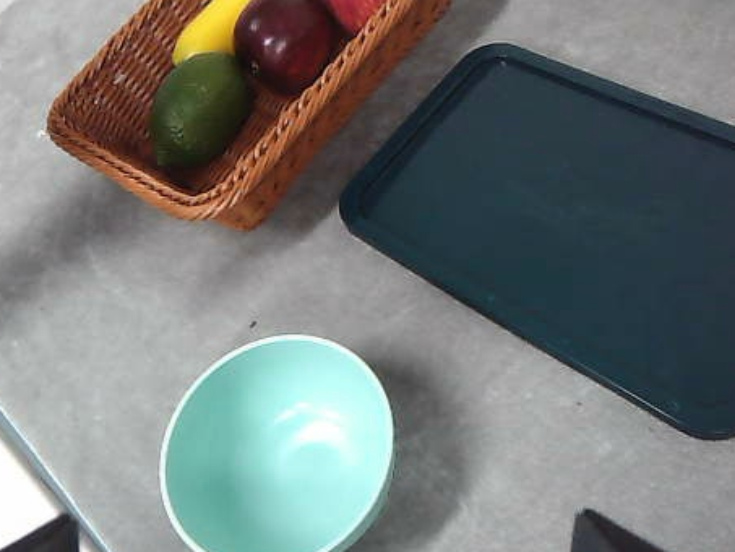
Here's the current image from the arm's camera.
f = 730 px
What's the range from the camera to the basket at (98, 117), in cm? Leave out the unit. 51.7
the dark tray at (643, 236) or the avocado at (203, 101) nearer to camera dark tray
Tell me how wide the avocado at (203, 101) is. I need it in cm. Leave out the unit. 6.2
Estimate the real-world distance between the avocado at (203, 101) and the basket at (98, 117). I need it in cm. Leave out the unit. 10.1
